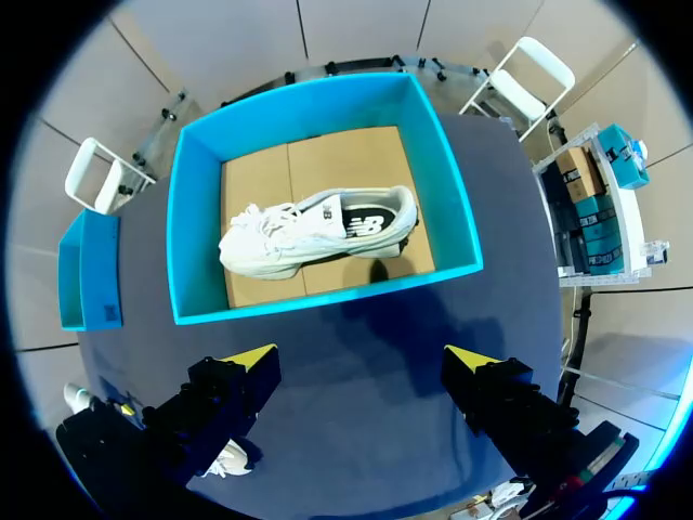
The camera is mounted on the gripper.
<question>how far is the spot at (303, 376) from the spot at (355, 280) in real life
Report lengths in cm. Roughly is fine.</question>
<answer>Approximately 19 cm.</answer>
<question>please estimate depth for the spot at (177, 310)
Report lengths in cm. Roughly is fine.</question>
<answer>Approximately 21 cm.</answer>
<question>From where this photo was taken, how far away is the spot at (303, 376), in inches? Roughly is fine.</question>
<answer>Approximately 13 in.</answer>
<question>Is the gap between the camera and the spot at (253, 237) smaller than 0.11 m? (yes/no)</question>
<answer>No.</answer>
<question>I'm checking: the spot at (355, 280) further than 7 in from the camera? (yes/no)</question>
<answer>Yes.</answer>
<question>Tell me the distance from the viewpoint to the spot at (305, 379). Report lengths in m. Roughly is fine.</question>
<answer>Approximately 0.34 m.</answer>
